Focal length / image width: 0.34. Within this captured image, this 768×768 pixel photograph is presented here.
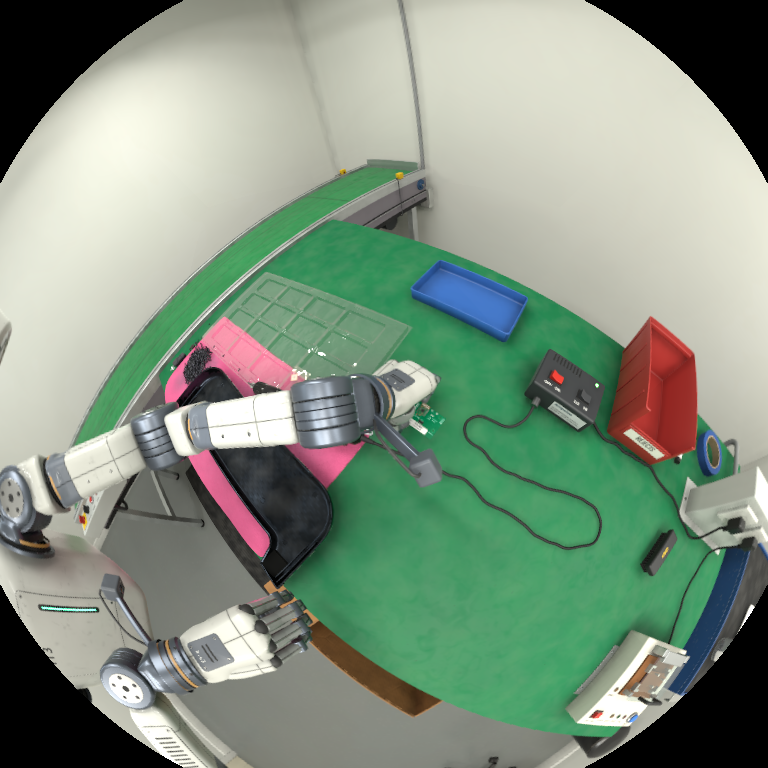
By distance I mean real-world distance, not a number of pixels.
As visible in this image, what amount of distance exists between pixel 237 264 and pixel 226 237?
65.0cm

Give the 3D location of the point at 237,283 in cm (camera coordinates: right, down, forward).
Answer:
(-46.4, -31.8, 69.5)

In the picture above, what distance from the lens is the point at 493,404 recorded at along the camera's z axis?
422 millimetres

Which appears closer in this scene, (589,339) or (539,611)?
(539,611)

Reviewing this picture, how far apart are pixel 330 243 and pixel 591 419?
810 millimetres

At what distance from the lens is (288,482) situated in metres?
0.403

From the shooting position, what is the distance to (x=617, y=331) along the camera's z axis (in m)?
0.959

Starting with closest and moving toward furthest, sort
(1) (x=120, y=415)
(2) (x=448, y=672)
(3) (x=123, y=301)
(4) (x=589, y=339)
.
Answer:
1. (2) (x=448, y=672)
2. (4) (x=589, y=339)
3. (1) (x=120, y=415)
4. (3) (x=123, y=301)

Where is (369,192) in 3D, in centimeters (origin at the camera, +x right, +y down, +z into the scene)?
(-6.0, -78.8, 87.3)

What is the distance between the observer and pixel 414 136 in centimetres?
88.7

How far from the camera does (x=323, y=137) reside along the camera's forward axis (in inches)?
43.92

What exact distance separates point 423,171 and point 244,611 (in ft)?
5.034

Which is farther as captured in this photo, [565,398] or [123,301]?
[123,301]

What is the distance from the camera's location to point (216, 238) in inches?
42.93

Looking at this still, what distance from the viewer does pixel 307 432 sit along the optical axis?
209 mm

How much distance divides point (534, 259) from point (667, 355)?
37.57 inches

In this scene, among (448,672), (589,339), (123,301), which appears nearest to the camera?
(448,672)

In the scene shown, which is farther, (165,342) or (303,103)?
(303,103)

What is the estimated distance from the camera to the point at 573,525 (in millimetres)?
302

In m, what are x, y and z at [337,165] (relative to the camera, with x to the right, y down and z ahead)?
(-0.318, -1.495, 1.327)

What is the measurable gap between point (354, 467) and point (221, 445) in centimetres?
22.4

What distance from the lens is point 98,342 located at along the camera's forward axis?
76.8 cm

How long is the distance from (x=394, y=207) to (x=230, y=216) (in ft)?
3.019
